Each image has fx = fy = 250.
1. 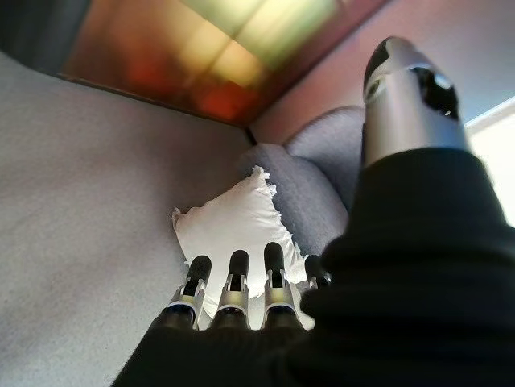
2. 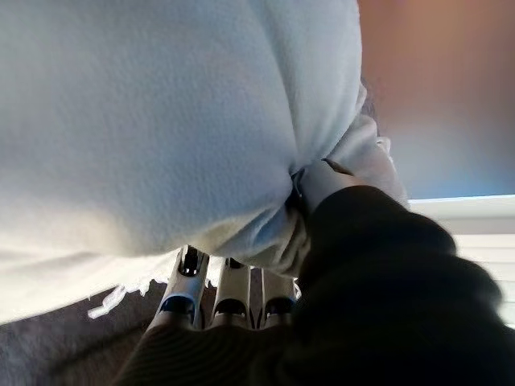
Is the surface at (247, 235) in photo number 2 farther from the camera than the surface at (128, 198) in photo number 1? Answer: no
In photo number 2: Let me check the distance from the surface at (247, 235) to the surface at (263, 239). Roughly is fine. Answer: 5 mm
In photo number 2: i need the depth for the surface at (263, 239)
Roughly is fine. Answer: 78 mm
